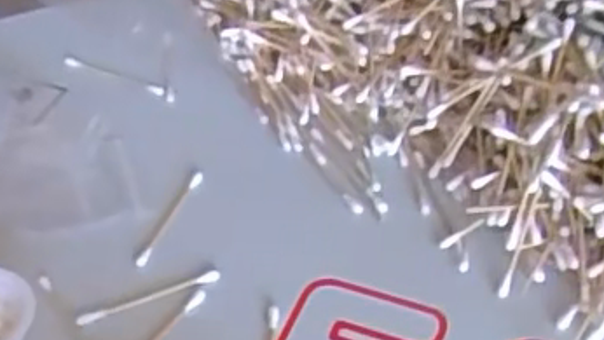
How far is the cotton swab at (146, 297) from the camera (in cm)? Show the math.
Edge pixels: (73, 321), (219, 273)
True size: about 7.4 cm
Size in pixels = sqrt((219 - 73)^2 + (321 - 273)^2) = 154 px
Focal length: about 1010 px
Distance from the camera = focal length * true size / size in pixels = 1010 * 7.4 / 154 = 48.5 cm
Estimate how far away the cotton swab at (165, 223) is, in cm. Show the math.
Edge pixels: (199, 170), (135, 266)
True size: about 6.1 cm
Size in pixels = sqrt((199 - 135)^2 + (266 - 170)^2) = 115 px
Distance from the camera = focal length * true size / size in pixels = 1010 * 6.1 / 115 = 53.6 cm
